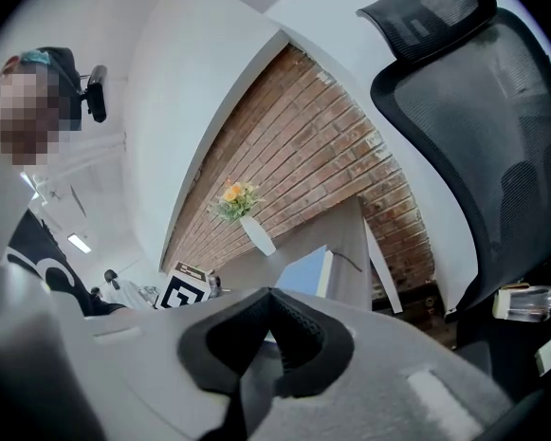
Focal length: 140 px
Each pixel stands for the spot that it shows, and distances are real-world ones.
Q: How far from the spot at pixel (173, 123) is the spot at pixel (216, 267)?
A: about 136.5 centimetres
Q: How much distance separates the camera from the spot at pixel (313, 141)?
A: about 53.5 centimetres
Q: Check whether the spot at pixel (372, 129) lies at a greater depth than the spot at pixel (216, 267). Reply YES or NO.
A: NO
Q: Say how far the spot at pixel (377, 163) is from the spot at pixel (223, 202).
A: about 64.1 centimetres
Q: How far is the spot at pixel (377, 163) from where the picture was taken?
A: about 45.9 centimetres
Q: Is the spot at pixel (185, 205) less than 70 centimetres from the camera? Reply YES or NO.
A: NO
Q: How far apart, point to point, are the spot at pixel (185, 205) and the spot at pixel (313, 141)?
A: about 120.5 centimetres
